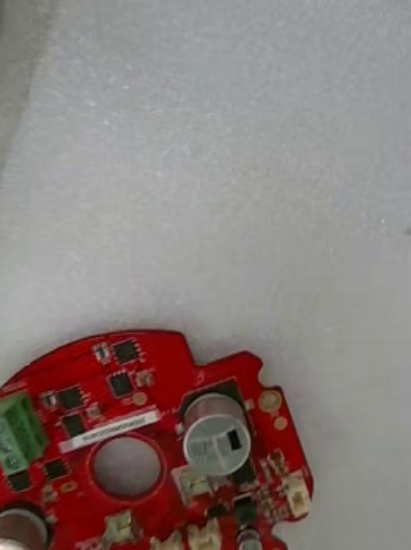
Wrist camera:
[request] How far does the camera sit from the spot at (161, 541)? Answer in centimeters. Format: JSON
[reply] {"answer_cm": 16.3}
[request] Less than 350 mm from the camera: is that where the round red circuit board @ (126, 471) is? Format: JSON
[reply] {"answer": true}
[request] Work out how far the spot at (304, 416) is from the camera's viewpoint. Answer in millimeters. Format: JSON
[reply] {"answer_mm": 170}
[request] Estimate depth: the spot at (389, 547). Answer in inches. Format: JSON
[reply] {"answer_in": 7.4}
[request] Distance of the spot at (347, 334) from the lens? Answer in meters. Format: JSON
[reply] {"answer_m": 0.164}
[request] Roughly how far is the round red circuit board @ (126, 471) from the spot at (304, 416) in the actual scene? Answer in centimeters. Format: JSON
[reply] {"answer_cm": 5.2}
